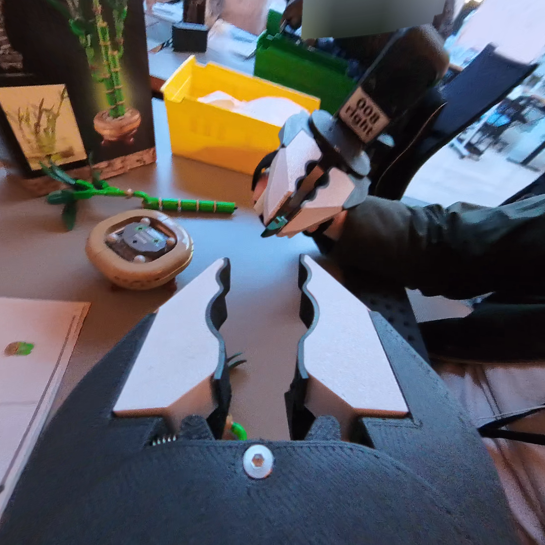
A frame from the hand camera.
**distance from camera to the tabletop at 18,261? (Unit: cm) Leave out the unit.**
27.1

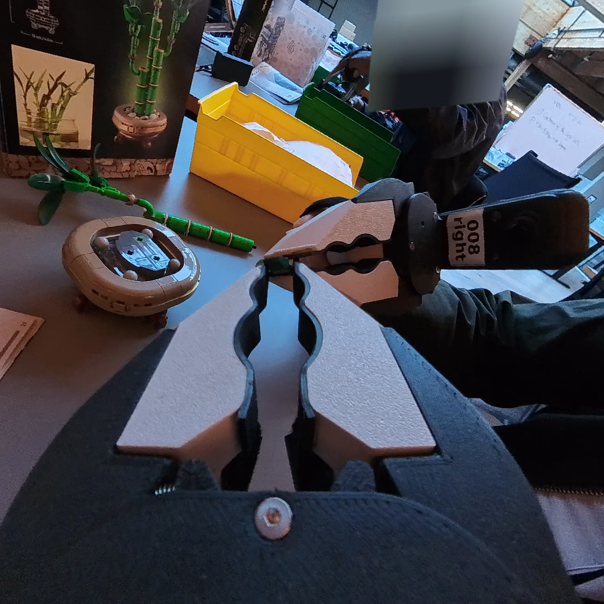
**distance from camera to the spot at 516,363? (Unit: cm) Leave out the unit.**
38.7

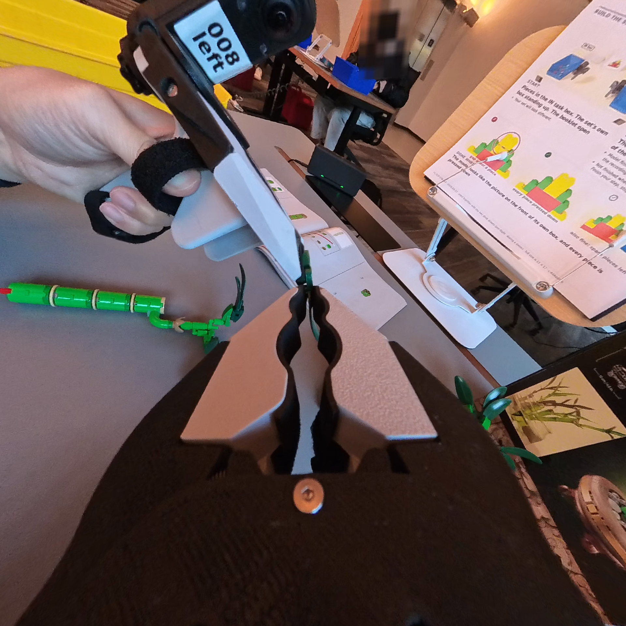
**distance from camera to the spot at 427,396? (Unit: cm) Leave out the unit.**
7.4

